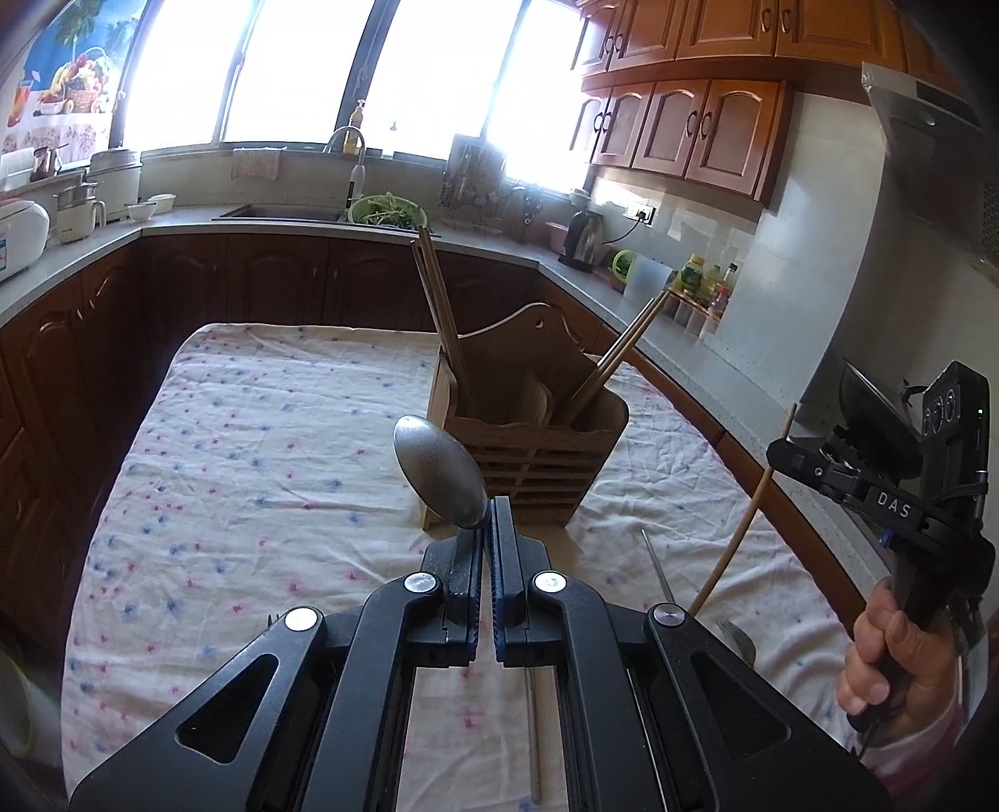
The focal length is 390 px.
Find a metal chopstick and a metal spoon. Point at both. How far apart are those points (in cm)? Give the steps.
Metal chopstick: pixel (656, 564), depth ~ 33.4 cm
Metal spoon: pixel (440, 470), depth ~ 10.0 cm
Gap in the image plane ~ 23.2 cm
Depth gap = 33.4 - 10.0 = 23.4 cm
Total distance = sqrt(gap in the image plane**2 + depth gap**2) = sqrt(23.2**2 + 23.4**2) = 33.0 cm
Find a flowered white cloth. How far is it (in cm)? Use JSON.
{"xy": [261, 449], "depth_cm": 32.8}
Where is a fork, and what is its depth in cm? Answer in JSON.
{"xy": [737, 637], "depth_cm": 26.0}
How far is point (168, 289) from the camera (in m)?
0.936
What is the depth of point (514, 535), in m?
0.099
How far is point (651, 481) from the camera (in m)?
0.448
